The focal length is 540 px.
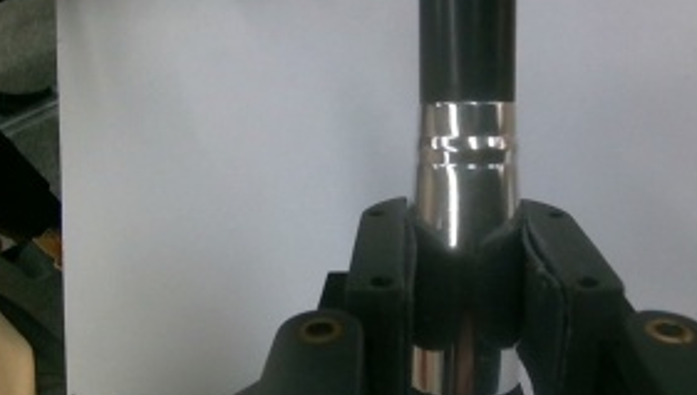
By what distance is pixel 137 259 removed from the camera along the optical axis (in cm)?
23.5

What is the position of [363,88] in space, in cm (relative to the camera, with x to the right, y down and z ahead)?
(0.8, -5.0, 24.8)

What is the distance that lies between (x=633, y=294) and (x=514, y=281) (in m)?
0.115

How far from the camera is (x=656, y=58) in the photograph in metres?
0.213

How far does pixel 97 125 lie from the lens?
0.283 metres

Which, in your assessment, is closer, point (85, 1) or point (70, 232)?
point (70, 232)

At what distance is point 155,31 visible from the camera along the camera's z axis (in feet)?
1.014

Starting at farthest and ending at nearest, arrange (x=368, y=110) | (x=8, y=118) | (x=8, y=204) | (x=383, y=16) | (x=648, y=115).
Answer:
(x=8, y=118), (x=8, y=204), (x=383, y=16), (x=368, y=110), (x=648, y=115)

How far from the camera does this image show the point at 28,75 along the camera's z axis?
1374 millimetres

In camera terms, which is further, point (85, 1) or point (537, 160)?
point (85, 1)

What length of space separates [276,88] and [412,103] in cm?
6.8

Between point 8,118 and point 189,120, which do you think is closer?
point 189,120

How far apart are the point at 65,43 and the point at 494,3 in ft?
1.037

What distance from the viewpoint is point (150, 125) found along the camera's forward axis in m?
0.273

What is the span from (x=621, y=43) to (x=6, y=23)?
5.494 ft

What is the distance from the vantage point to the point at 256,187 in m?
0.236

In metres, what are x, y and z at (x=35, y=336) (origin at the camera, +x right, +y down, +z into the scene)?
(-0.167, 0.075, 0.309)

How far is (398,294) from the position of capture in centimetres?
7.0

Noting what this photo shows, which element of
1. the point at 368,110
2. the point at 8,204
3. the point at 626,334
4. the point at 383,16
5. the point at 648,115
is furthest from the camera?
the point at 8,204

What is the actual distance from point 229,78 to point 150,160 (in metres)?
0.054

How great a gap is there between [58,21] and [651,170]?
13.03 inches

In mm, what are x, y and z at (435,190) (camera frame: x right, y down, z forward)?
(12, -1, 75)

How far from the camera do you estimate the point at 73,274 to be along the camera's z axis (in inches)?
9.47
